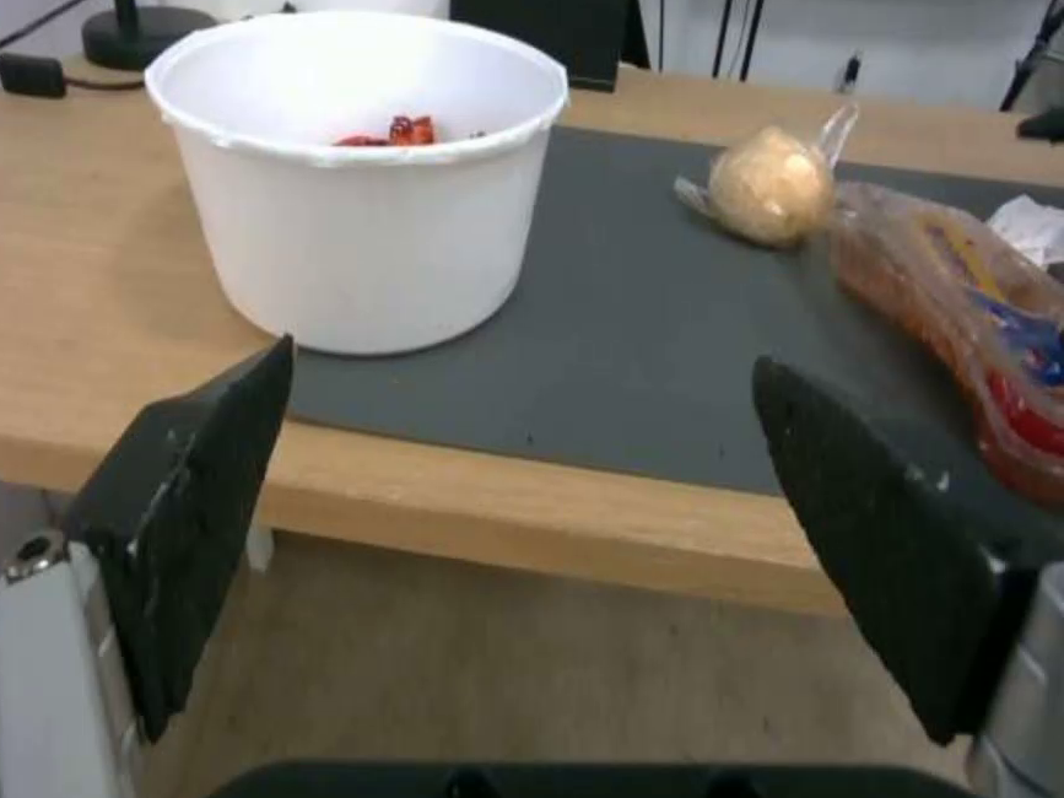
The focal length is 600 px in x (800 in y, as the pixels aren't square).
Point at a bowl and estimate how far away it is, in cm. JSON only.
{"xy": [357, 224], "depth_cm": 26.6}
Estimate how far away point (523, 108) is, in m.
0.385
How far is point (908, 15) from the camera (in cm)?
269.9
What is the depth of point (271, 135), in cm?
41.0
